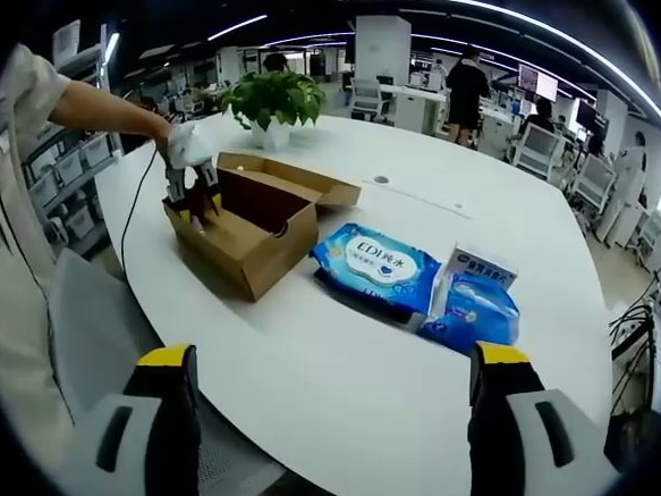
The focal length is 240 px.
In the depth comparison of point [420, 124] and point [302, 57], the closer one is point [420, 124].
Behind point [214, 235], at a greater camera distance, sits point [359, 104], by 8.3 feet.
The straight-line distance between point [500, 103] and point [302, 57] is 16.5 feet.
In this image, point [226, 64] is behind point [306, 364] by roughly 14.1 feet.
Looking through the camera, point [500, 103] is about 12.0 feet away.
